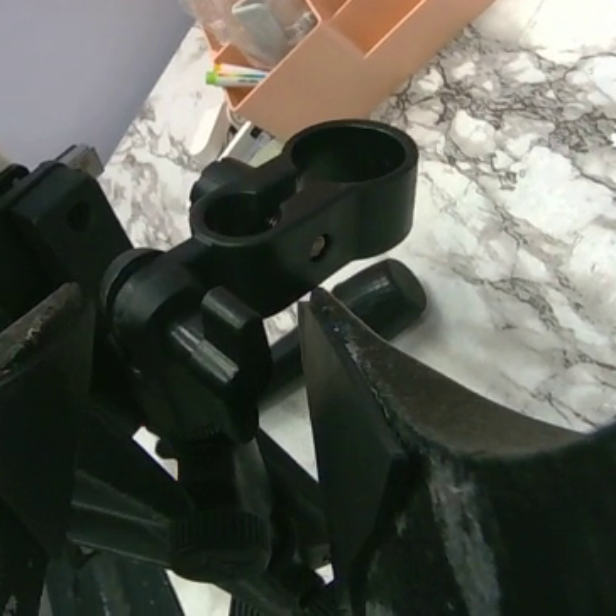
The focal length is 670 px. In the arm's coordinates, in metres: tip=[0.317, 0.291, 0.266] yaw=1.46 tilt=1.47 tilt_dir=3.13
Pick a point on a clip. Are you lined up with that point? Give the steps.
Clip: at (305, 193)
Where the gripper would land if lowered vertically: (598, 465)
Error right in the image ≈ 0.034 m (measured parallel to the ground, though from here the point appears left of the landing spot)
Error up in the image ≈ 0.013 m
Image right, in the arm's axes = (cos(yaw), sin(yaw)) = (cos(1.46), sin(1.46)) = (0.111, 0.994)
Image up, in the arm's axes = (-sin(yaw), cos(yaw)) = (-0.994, 0.111)
Move = error right × image right + error up × image up = 0.034 × (0.111, 0.994) + 0.013 × (-0.994, 0.111) = (-0.009, 0.035) m
Target = tip + move = (0.317, 0.291) + (-0.009, 0.035) = (0.308, 0.326) m
Length of the move = √((-0.009)² + 0.035²) = 0.036 m
Lined up (within 0.02 m)? 0.036 ≥ 0.02, so no
